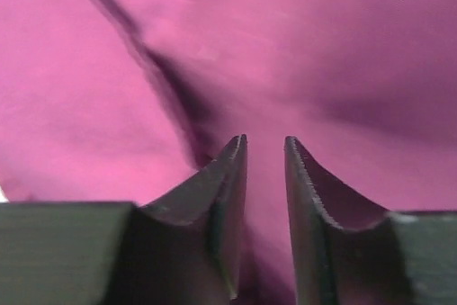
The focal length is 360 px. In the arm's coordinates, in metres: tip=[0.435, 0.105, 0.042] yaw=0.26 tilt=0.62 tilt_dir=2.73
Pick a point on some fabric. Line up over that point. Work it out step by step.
Fabric: at (157, 19)
Where the gripper would land: (294, 114)
Offset right in the image: about -0.079 m
Offset up in the image: about 0.037 m
Image right, in the arm's axes = (cos(yaw), sin(yaw)) = (cos(0.26), sin(0.26)) = (0.966, 0.257)
Image up, in the arm's axes = (-sin(yaw), cos(yaw)) = (-0.257, 0.966)
Move = offset right * image right + offset up * image up = -0.079 * (0.966, 0.257) + 0.037 * (-0.257, 0.966) = (-0.086, 0.015) m
Target = tip + move = (0.435, 0.105) + (-0.086, 0.015) = (0.349, 0.120) m
Length of the move = sqrt((-0.086)^2 + 0.015^2) = 0.087 m
Already lined up (within 0.02 m)? 0.087 >= 0.02, so no
